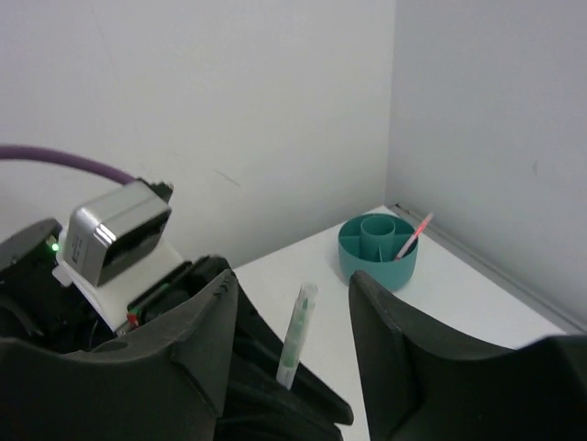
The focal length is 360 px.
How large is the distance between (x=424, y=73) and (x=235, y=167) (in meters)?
0.447

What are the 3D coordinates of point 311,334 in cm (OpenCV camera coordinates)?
(2.3, 19.3, 62.5)

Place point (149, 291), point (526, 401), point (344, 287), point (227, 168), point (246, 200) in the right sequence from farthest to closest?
point (246, 200) → point (227, 168) → point (344, 287) → point (149, 291) → point (526, 401)

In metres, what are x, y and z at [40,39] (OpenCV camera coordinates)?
(-0.375, -0.268, 0.520)

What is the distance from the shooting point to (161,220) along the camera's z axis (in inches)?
7.30

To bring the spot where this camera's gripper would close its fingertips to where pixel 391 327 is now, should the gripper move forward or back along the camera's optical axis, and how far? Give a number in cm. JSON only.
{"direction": "back", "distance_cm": 6.3}

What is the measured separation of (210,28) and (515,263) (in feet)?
2.381

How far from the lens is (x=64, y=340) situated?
0.754 ft

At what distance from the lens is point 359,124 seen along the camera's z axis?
34.08 inches

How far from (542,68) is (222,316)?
0.656m

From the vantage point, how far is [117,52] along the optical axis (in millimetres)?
571

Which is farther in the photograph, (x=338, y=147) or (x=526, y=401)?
(x=338, y=147)

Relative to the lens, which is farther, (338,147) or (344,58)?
(338,147)

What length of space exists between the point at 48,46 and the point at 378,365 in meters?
0.654

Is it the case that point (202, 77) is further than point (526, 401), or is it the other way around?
point (202, 77)

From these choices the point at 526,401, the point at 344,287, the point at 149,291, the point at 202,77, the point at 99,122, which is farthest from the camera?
the point at 344,287

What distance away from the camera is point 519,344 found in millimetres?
572

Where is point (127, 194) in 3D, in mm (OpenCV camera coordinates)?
(-82, -14, 173)

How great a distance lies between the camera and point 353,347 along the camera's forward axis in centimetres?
59.5

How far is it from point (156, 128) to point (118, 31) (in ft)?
0.524

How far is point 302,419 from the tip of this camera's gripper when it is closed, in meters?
0.088

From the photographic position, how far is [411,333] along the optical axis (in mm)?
82

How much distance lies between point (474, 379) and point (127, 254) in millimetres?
172

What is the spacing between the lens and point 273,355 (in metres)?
0.208

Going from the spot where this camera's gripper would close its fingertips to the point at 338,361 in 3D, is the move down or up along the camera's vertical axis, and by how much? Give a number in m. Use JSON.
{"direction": "down", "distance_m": 0.199}

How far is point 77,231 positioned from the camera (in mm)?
160

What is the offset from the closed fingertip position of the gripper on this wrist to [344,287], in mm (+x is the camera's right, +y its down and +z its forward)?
(92, 101, 557)
